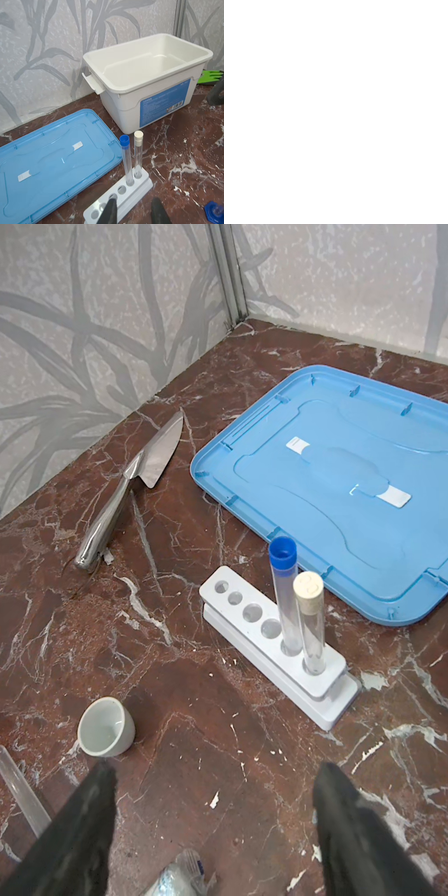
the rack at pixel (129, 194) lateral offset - 0.6 cm to the left
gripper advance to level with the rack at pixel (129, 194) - 14.1 cm
